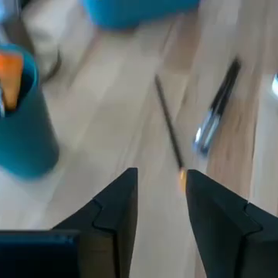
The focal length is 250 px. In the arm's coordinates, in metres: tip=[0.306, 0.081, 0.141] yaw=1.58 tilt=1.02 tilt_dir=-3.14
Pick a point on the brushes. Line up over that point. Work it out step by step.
Brushes: pixel (215, 108)
Spot straight below the gripper: (153, 259)
Gap right in the picture ≈ 0.075 m
Gap up in the picture ≈ 0.155 m
Picture right, in the arm's axes = (cos(yaw), sin(yaw)) = (cos(1.58), sin(1.58)) = (-0.009, 1.000)
Picture up, in the arm's axes = (-sin(yaw), cos(yaw)) = (-1.000, -0.009)
Move = gap right × picture right + gap up × picture up = 0.075 × (-0.009, 1.000) + 0.155 × (-1.000, -0.009) = (-0.156, 0.074) m
Goal = tip + move = (0.306, 0.081) + (-0.156, 0.074) = (0.150, 0.155) m
Distance to move = √((-0.156)² + 0.074²) = 0.173 m
Lined up to begin with (within 0.02 m)? 0.173 ≥ 0.02, so no
